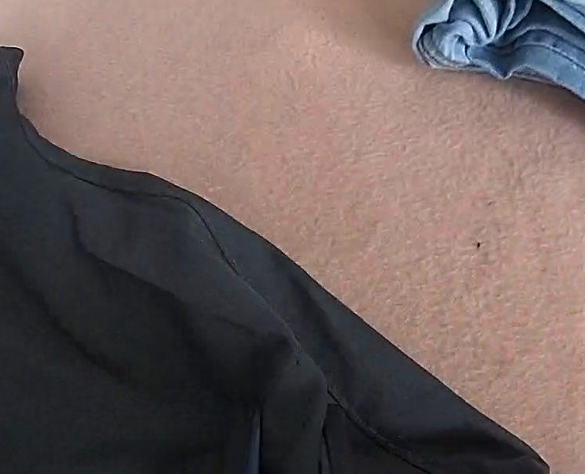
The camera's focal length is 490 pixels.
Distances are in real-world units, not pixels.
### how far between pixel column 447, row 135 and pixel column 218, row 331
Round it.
5 in.

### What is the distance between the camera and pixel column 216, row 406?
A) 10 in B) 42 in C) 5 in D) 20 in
C

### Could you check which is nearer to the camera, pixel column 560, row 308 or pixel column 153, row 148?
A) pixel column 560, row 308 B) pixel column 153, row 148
A

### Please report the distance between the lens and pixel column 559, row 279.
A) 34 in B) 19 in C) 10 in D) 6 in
D

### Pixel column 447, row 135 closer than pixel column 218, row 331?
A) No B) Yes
A

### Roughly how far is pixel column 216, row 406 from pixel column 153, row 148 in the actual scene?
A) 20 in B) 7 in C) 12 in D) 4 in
D

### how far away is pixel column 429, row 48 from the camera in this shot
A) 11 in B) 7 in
B

